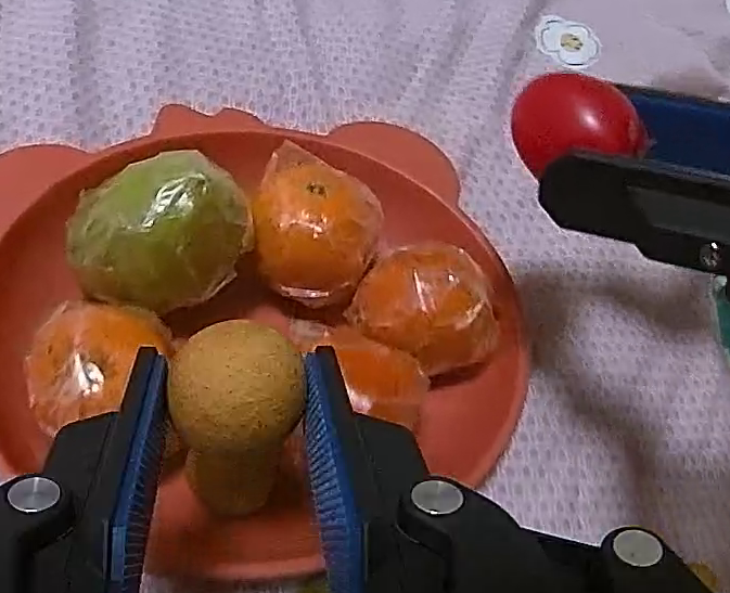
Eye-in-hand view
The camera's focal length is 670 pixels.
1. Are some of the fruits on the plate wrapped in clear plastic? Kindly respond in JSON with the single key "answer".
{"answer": "yes"}
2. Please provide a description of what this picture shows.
A gripper holds a round tan fruit above an orange plate of plastic-wrapped green and orange fruits, while another gripper at the right holds a shiny red fruit over a pale, patterned cloth.
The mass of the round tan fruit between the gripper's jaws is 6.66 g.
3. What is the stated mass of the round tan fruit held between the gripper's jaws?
6.66 g
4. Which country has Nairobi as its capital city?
Nairobi is the capital city of Kenya.
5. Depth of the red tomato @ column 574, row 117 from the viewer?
About 5.4 inches from the camera.
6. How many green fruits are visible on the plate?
One green fruit
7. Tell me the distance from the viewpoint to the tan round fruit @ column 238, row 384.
Around 4.4 inches.
